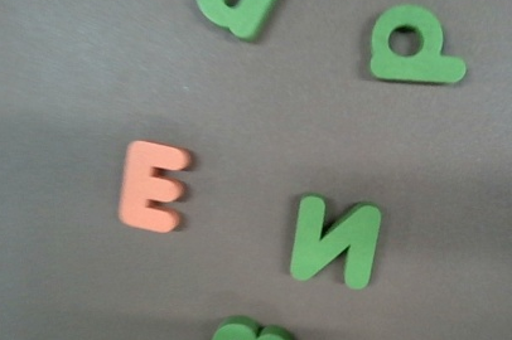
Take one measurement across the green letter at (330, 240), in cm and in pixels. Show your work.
Real size ≈ 2.9 cm
Edge pixels: (295, 235), (375, 248)
Apparent size = √((375 − 295)² + (248 − 235)²) = 81 px
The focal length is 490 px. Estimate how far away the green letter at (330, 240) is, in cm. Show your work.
Distance from the camera = focal length × real size / apparent size = 490 × 2.9 / 81 = 17.5 cm
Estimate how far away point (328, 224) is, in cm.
18.5
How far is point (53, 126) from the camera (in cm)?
18.0
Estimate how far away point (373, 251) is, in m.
0.179
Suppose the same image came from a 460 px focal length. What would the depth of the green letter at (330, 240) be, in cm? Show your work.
Distance from the camera = focal length × real size / apparent size = 460 × 2.9 / 81 = 16.5 cm
